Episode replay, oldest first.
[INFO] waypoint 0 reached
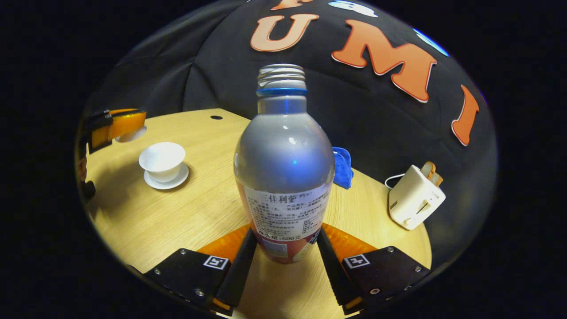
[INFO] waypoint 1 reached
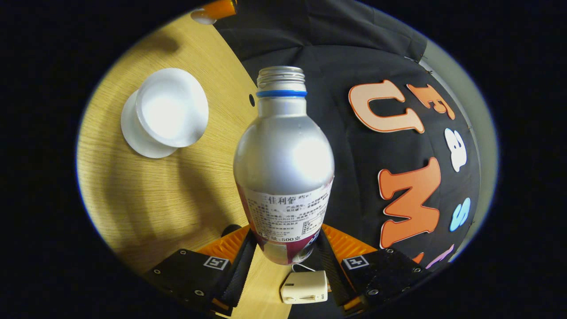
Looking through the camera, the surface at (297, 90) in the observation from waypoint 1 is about 7.2 centimetres away.
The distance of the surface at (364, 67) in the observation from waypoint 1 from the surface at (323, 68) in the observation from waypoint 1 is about 22.5 centimetres.
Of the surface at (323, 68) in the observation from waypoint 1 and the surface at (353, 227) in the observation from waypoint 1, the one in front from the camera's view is the surface at (353, 227) in the observation from waypoint 1.
